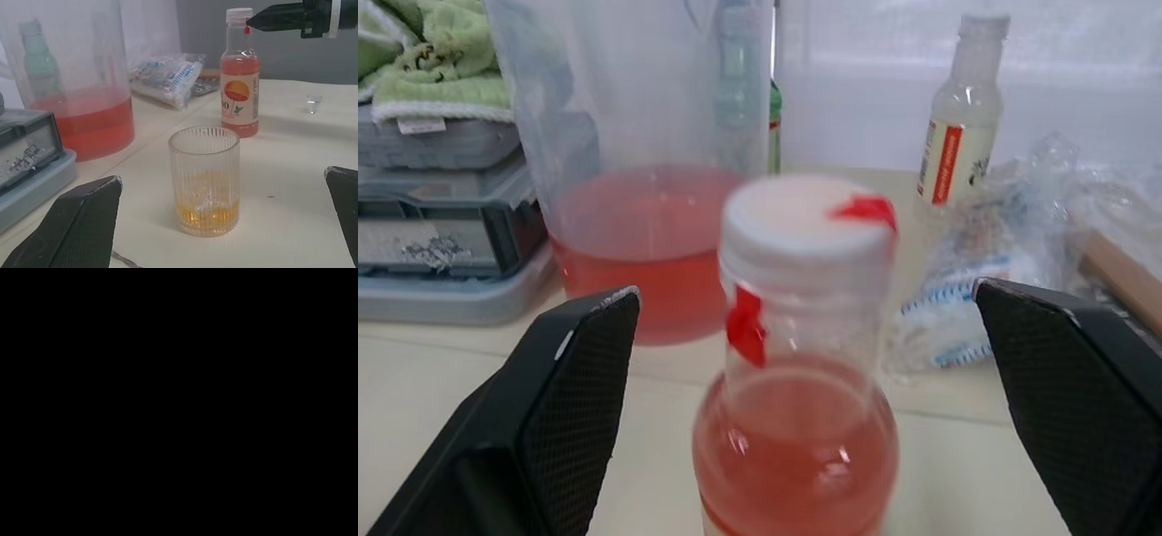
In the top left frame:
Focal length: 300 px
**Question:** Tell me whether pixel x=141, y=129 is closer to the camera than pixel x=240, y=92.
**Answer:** nope

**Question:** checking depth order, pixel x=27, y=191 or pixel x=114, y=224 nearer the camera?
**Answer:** pixel x=114, y=224

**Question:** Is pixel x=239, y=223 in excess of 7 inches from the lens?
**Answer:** yep

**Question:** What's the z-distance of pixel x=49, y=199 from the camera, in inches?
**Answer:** roughly 14.9 inches

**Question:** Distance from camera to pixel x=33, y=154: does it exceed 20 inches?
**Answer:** nope

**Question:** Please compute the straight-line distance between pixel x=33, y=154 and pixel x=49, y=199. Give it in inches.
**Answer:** roughly 2.4 inches

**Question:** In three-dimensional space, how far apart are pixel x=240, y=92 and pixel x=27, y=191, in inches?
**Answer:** roughly 12.7 inches

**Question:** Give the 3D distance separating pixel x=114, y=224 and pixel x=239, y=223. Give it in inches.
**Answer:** roughly 9.7 inches

